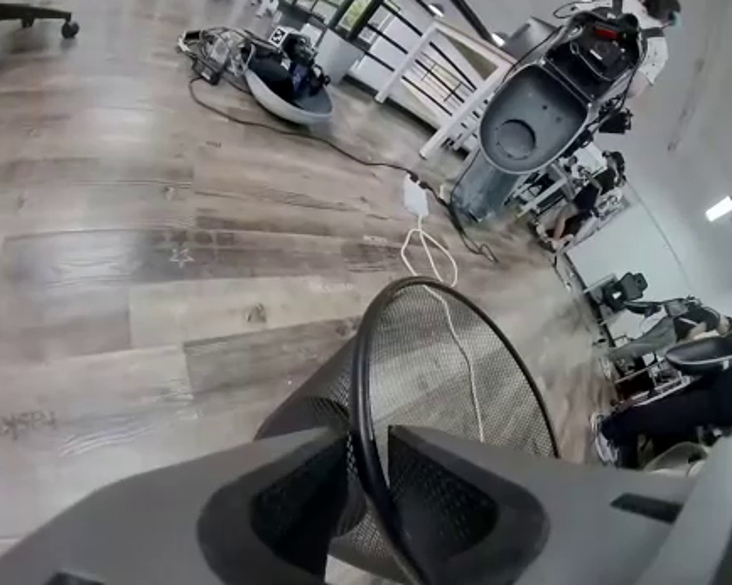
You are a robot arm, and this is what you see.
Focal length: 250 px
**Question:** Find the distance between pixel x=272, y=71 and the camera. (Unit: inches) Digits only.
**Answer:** 24.3

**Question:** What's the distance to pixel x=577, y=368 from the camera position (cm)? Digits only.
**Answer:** 140.8

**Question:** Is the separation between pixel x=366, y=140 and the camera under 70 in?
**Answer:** yes

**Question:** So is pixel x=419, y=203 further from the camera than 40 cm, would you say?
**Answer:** yes

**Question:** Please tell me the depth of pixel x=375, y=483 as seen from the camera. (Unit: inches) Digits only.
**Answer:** 3.5

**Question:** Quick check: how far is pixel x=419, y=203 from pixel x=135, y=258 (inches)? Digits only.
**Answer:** 36.1

